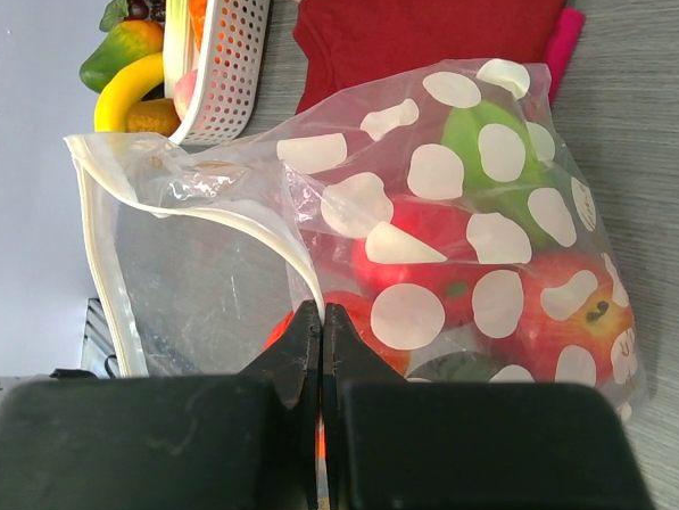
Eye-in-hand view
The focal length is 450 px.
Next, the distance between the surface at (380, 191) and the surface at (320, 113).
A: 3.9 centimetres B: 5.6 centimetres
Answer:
B: 5.6 centimetres
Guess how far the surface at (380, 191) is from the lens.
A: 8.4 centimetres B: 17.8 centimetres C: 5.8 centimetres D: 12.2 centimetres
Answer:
B: 17.8 centimetres
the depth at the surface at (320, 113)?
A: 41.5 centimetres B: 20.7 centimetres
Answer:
B: 20.7 centimetres
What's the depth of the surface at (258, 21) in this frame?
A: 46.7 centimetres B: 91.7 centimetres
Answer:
A: 46.7 centimetres
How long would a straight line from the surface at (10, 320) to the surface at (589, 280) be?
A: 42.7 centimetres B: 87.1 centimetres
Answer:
B: 87.1 centimetres
